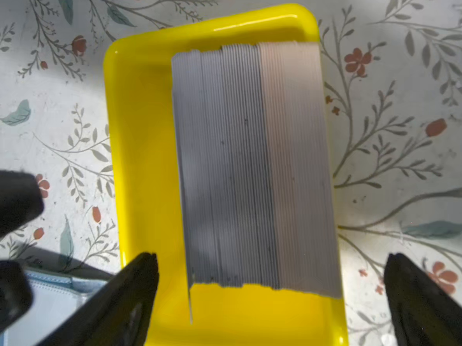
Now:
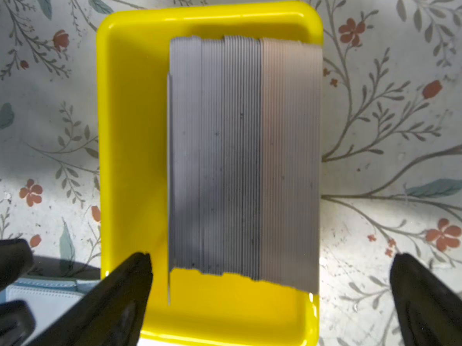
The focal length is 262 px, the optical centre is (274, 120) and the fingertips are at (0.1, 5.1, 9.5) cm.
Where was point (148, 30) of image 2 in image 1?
[154, 49]
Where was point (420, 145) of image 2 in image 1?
[420, 183]
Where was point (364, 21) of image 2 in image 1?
[371, 52]
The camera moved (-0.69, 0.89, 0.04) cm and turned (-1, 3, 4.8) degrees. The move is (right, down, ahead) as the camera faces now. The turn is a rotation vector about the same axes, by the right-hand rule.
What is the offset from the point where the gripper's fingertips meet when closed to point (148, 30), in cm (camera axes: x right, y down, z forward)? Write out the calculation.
In image 1: (154, 49)
Lens distortion: small
Without the rotation = (154, 49) rotated by (1, -3, -4.8) degrees = (130, 53)
Disparity in y = 53 - 30 = 23 px
Pixels from centre = 53 - 120 = -67 px
Depth = (focal length · move down - pixels from centre · move ahead) / disparity = (262 · 0.89 - (-67) · 0.04) / 23 = (233.18 - (-2.68)) / 23 = 235.86 / 23 = 10.3 cm
Right of the camera ≈ -4.9 cm
Down from the camera ≈ -3.3 cm
Offset = (right, down, depth) - fingertips = (-4.9, -3.3, 10.3) - (0.1, 5.1, 9.5) = (-5.0, -8.4, 0.8) cm
Between the fingers? no
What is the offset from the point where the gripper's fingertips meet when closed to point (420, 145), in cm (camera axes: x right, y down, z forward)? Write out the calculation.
In image 1: (420, 183)
Lens distortion: small, but non-square pixels can throw off triangulation
Depth by eye ≈ 13.1 cm
Right of the camera = (x - centre x) · depth / focal length = (420 - 274) · 13.1 / 262 = 7.3 cm
Down from the camera = (y - centre y) · depth / focal length = (145 - 120) · 13.1 / 262 = 1.2 cm
Offset = (right, down, depth) - fingertips = (7.3, 1.2, 13.1) - (0.1, 5.1, 9.5) = (7.2, -3.9, 3.6) cm
Between the fingers? no
